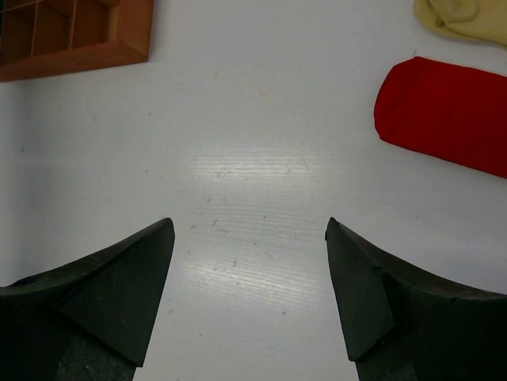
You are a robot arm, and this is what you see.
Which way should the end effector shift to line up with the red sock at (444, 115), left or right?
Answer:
right
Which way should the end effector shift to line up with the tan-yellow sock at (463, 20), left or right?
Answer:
right
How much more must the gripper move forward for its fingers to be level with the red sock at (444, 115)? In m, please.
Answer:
about 0.140 m
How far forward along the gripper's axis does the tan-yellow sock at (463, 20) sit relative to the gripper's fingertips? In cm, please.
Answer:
about 19.6 cm
